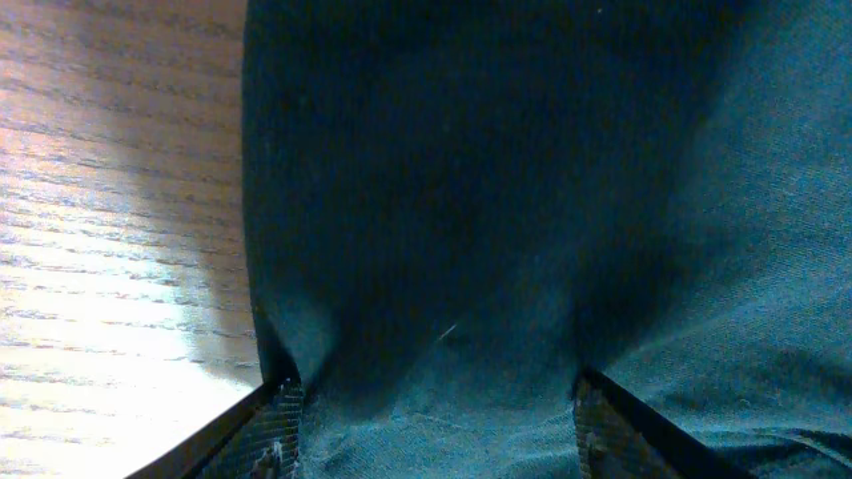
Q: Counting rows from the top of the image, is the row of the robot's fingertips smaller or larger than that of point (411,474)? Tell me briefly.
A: The row number is smaller for the robot's fingertips.
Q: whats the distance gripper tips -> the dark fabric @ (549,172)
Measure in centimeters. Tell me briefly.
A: 5.4 cm.
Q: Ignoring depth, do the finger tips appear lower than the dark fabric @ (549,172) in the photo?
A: Yes.
